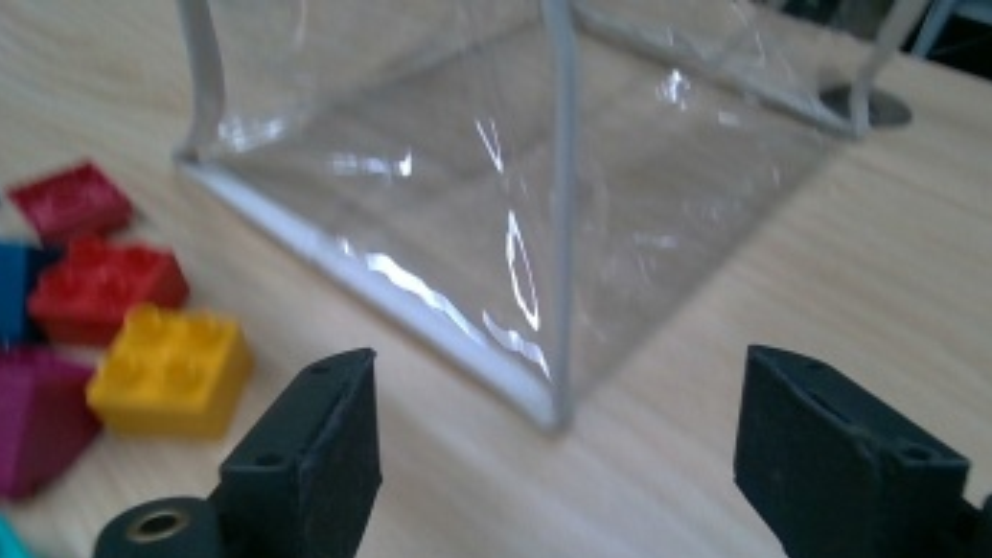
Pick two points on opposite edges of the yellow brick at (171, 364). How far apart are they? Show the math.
True size ≈ 3.6 cm
Edge pixels: (160, 436), (180, 311)
Apparent size = sqrt((180 - 160)^2 + (436 - 311)^2) = 127 px
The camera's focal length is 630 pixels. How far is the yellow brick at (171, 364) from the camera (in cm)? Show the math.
Distance from the camera = focal length * true size / apparent size = 630 * 3.6 / 127 = 17.9 cm
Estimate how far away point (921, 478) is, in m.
0.067
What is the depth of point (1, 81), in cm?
30.2
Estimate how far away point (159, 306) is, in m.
0.199
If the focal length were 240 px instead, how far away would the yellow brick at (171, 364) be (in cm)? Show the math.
Distance from the camera = focal length * true size / apparent size = 240 * 3.6 / 127 = 6.8 cm
